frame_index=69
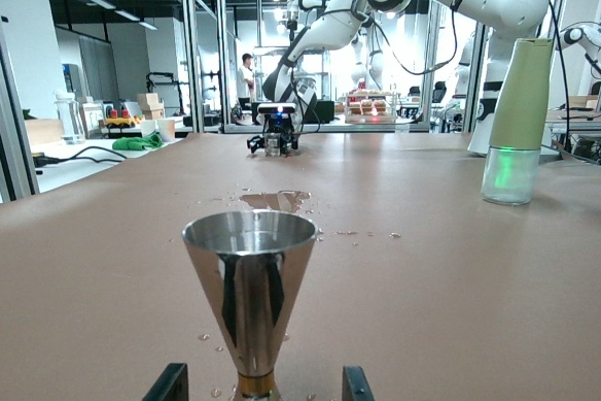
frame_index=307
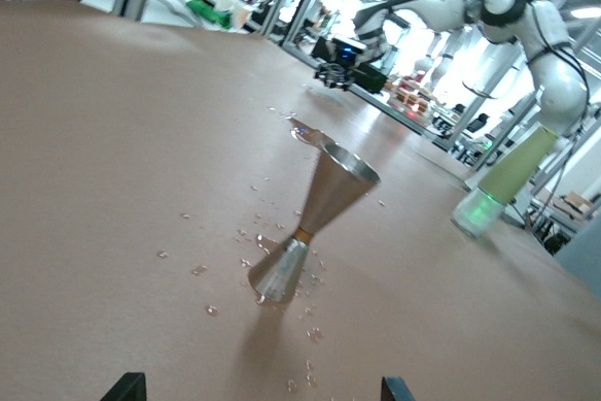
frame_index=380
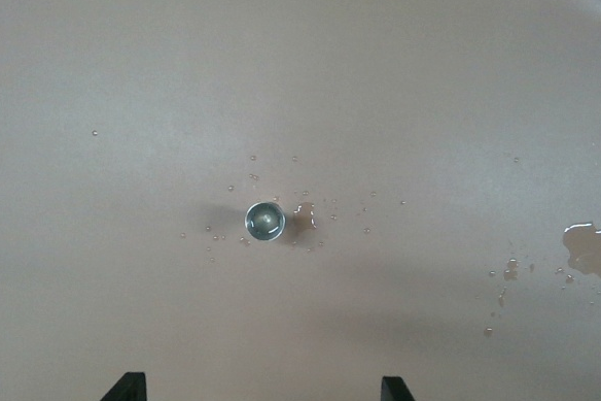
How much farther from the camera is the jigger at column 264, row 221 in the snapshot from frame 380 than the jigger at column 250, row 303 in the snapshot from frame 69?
37.3cm.
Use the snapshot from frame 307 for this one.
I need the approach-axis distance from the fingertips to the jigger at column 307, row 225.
~12.6cm.
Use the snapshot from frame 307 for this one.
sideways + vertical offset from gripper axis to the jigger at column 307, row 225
Right by 2.3cm and up by 6.5cm.
